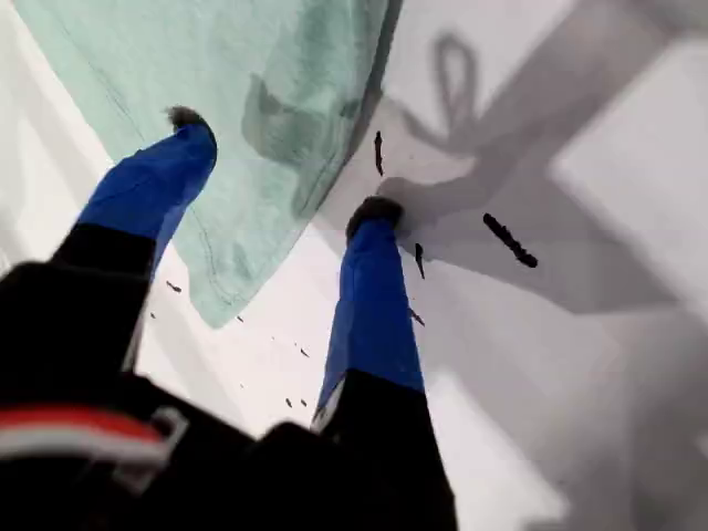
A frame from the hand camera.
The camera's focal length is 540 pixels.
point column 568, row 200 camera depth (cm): 15.0
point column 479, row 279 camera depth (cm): 17.7
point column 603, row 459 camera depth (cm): 17.0
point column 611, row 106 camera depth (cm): 13.6
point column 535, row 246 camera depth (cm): 16.1
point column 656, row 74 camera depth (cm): 12.7
